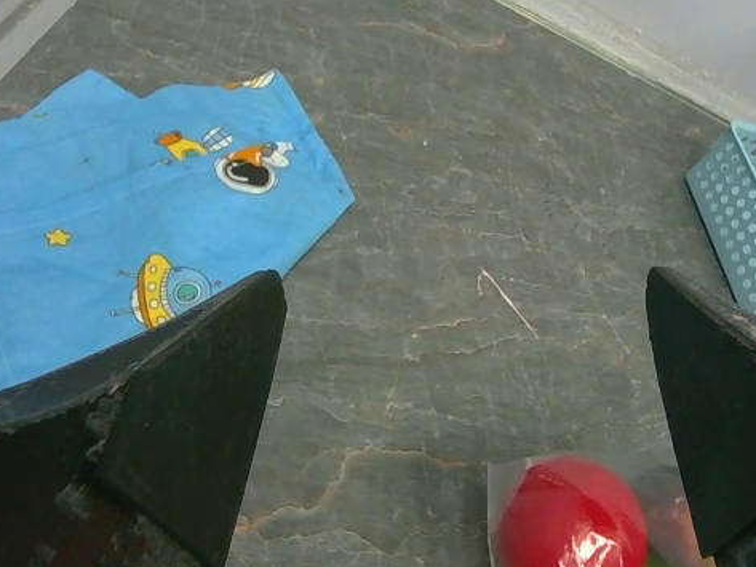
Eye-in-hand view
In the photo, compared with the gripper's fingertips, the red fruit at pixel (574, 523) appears lower.
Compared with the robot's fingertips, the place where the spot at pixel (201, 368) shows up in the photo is lower.
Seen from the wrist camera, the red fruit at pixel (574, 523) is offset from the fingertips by 5.3cm to the right.
